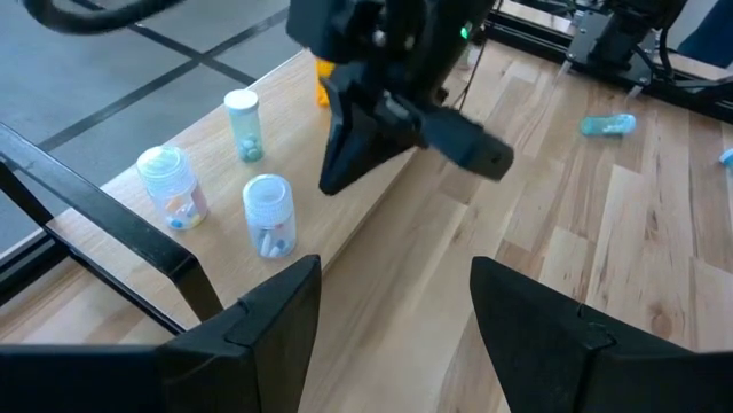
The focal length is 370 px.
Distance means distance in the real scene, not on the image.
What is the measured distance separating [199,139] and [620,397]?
0.368 meters

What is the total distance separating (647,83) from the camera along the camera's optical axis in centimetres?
54.7

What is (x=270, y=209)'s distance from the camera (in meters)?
0.237

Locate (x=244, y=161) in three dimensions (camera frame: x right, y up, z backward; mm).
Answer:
(-112, 43, -333)

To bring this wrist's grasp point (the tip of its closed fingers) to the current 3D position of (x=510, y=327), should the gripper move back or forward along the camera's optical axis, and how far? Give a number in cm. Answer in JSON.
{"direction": "back", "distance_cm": 2.6}

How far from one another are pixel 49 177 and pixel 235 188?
0.560ft

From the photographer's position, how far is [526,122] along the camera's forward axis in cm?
49.3

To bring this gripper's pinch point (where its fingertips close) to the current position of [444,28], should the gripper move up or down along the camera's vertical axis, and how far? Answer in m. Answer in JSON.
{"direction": "up", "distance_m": 0.106}

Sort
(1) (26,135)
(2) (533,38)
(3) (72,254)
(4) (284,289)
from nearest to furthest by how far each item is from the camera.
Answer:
(4) (284,289)
(3) (72,254)
(2) (533,38)
(1) (26,135)

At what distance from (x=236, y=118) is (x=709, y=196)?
1.752 feet

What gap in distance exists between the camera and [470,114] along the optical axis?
49.2 centimetres

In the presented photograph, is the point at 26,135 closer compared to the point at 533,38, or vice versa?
the point at 533,38

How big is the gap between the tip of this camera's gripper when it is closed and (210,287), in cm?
8.0

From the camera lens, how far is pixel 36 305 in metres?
0.278

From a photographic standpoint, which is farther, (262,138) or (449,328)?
(262,138)

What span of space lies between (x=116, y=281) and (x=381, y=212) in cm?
22.8

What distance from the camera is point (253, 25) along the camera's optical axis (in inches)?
91.04

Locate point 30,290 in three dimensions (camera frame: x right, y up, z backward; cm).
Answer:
(-26.3, -6.3, -28.5)

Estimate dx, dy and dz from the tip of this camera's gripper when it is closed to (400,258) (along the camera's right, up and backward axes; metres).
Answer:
(0.019, -0.026, -0.231)

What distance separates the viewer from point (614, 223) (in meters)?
0.396

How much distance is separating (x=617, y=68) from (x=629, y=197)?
263 mm

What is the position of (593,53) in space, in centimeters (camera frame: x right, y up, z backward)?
(35.6, 24.6, -58.0)

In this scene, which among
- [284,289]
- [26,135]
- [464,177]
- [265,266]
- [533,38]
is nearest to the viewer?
[284,289]

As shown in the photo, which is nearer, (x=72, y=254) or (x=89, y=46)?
(x=72, y=254)

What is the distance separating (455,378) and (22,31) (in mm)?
2812

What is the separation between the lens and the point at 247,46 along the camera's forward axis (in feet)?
7.066

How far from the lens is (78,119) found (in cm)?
161.8
